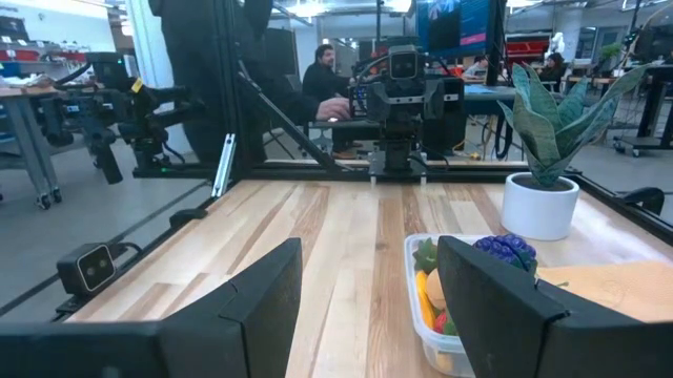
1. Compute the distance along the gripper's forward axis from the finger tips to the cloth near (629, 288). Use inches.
7.6 in
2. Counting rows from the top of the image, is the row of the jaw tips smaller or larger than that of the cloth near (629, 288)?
Smaller
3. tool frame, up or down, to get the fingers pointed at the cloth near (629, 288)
Down
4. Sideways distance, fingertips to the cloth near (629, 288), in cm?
Right: 28.5 cm
